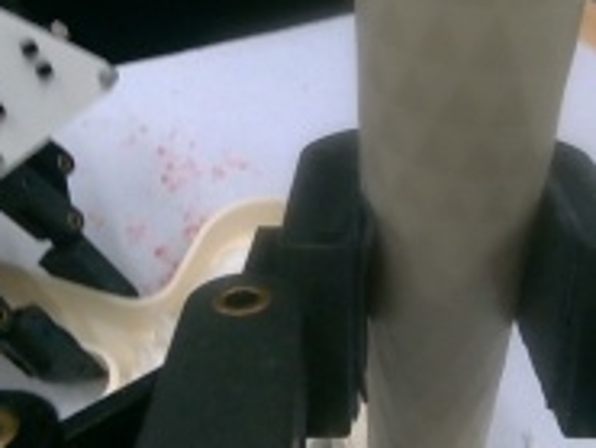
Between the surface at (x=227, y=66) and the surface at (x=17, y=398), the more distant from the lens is the surface at (x=227, y=66).
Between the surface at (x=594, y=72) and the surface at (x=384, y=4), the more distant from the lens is the surface at (x=594, y=72).
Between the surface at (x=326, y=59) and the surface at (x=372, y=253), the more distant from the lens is the surface at (x=326, y=59).
